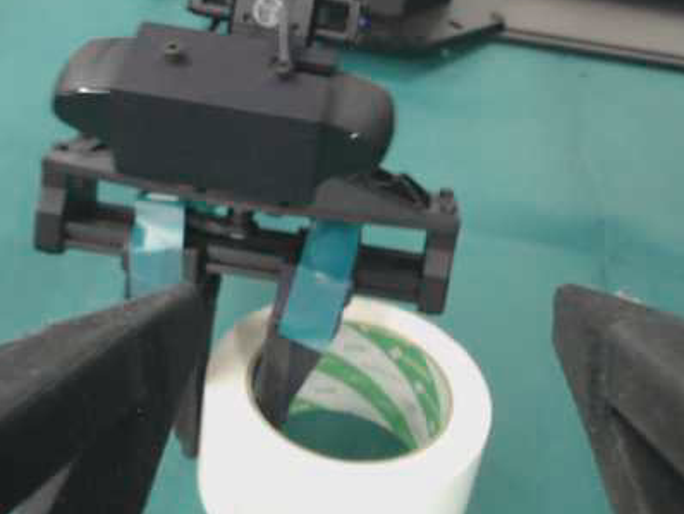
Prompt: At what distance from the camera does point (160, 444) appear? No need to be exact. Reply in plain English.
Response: About 0.14 m.

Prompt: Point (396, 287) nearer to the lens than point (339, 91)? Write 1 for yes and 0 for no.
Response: 0

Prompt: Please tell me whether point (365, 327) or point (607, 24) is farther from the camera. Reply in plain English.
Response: Point (607, 24) sits farther back.

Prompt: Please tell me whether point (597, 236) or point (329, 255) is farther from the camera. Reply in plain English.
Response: Point (597, 236) is the more distant one.

